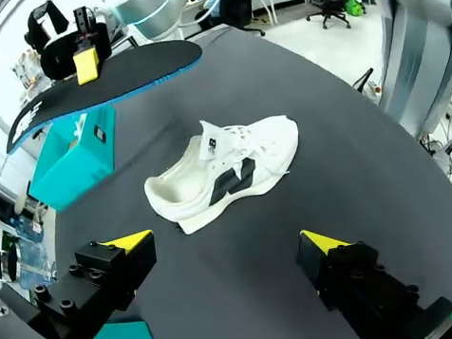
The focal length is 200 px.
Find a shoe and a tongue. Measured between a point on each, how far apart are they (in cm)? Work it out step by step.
Shoe: pixel (230, 163), depth ≈ 29.4 cm
Tongue: pixel (216, 144), depth ≈ 27.0 cm
Gap in the image plane ≈ 3.2 cm
Depth gap = 29.4 − 27.0 = 2.4 cm
Straight-line distance = √(gap in the image plane² + depth gap²) = √(3.2² + 2.4²) = 4.0 cm
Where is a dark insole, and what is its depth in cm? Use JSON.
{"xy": [128, 73], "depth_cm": 15.7}
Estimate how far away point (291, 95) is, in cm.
45.9
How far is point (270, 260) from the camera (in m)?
0.28
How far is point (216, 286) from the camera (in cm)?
27.7
